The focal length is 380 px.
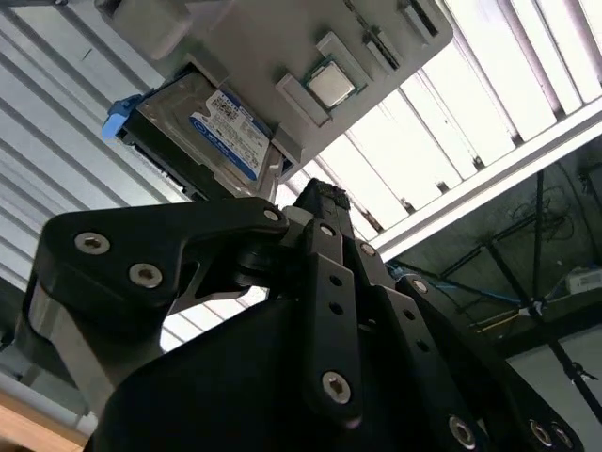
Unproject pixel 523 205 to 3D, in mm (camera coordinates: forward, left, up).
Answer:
(1305, -790, 65)

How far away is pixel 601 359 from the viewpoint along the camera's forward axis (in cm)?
147.3

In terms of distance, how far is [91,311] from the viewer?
6.9cm

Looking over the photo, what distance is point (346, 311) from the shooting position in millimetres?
84

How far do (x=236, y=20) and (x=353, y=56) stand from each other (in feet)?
0.330

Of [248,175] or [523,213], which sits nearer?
[248,175]

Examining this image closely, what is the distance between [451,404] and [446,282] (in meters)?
1.346

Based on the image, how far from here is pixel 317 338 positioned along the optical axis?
7.2 centimetres

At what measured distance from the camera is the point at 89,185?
1.321 ft

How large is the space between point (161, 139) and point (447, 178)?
285 millimetres

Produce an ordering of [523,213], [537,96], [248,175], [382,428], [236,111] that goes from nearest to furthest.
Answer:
[382,428] < [248,175] < [236,111] < [537,96] < [523,213]

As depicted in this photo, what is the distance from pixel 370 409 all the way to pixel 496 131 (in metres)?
0.352

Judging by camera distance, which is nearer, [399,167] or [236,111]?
[236,111]

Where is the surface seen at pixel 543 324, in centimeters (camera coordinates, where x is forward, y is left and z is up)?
(109.6, -72.4, -29.7)

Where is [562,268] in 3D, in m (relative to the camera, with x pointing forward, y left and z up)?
(1.434, -1.024, -0.173)

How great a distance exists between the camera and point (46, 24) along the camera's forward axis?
1.049 ft

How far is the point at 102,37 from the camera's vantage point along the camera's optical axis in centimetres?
32.3

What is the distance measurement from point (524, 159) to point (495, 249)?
1.121m

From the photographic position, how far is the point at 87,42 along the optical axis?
0.327m

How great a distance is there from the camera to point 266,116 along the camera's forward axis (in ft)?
1.127

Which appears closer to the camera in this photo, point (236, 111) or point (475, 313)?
point (236, 111)

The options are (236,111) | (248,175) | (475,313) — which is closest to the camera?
(248,175)

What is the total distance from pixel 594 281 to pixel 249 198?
5.724 ft
